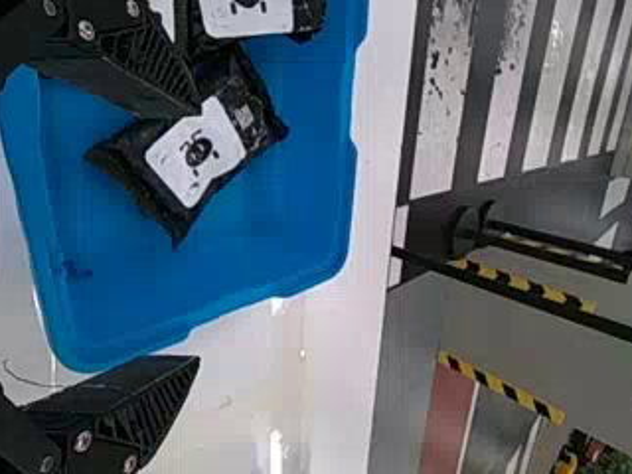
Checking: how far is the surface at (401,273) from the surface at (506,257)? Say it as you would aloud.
eighty-seven centimetres
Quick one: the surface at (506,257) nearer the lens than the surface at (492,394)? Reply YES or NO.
YES
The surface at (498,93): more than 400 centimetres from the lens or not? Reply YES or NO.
NO
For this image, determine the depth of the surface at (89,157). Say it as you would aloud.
twenty-nine centimetres
